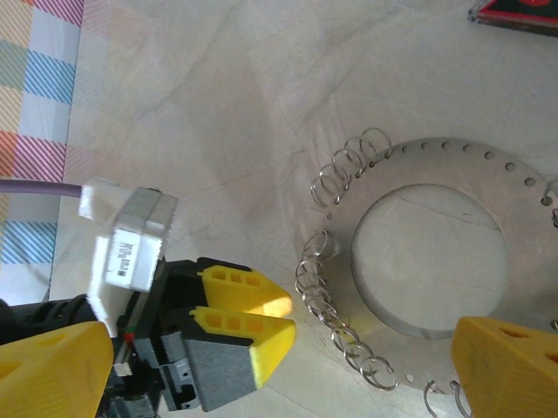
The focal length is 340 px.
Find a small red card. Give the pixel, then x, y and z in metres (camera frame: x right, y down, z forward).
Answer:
(515, 13), at (0.120, -0.098, 0.169)

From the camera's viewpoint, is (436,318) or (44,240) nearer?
(436,318)

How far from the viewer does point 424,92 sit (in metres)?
0.204

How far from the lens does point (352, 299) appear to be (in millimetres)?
222

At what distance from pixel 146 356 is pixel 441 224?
0.575 ft

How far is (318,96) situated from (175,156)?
0.662ft

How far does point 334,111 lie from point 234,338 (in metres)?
0.168

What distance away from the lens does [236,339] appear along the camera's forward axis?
183mm

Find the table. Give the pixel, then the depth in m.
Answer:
(427,252), 0.195 m

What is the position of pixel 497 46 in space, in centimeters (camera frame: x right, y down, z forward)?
(11.7, -8.7, 17.9)

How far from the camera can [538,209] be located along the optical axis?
162mm

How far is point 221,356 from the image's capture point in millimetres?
181

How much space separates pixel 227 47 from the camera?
345 millimetres

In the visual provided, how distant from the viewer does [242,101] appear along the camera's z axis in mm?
320

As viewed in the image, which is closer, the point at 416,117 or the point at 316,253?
the point at 416,117

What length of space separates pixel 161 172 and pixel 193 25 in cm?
17.5

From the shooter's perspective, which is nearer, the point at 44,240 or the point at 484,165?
the point at 484,165

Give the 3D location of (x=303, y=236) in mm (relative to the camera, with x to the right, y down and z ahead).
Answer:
(22, 20, 257)

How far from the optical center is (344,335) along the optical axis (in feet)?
0.738
